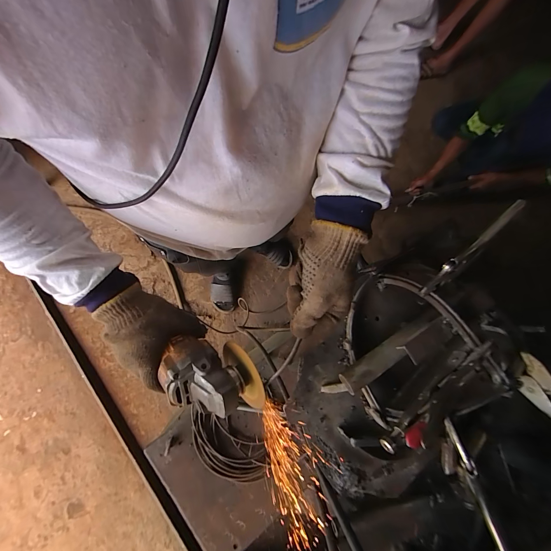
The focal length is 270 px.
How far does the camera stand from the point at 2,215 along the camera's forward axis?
10.56 inches

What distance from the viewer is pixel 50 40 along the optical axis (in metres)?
0.133

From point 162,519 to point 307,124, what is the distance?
137.7 cm

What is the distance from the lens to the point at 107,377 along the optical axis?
1072 millimetres

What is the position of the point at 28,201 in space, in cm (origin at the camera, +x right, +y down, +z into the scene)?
(-26.3, -7.8, 28.6)

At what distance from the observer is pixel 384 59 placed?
250mm

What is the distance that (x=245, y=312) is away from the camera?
121.9 centimetres

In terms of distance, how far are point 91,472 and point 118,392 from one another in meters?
0.293

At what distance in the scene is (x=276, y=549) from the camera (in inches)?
26.23

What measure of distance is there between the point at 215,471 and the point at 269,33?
78.2 centimetres

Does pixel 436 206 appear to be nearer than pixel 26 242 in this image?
No

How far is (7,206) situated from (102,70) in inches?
8.41

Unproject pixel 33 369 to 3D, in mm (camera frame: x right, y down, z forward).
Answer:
(-965, 373, 1068)

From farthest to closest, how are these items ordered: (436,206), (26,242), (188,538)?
(436,206) → (188,538) → (26,242)

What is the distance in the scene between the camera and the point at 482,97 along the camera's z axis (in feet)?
3.889

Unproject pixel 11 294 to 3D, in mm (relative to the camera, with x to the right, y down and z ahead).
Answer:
(-1073, 78, 1089)

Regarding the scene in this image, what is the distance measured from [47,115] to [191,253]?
28.7 cm

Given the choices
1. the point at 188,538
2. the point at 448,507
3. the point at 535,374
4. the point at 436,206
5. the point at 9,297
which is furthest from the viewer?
the point at 436,206

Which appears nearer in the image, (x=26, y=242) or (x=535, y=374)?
(x=26, y=242)

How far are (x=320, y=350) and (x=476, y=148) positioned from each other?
127.5 cm

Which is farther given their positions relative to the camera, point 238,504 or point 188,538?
point 188,538

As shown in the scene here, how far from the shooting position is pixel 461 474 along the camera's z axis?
1.359 ft

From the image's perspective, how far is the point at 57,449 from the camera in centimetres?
104.0
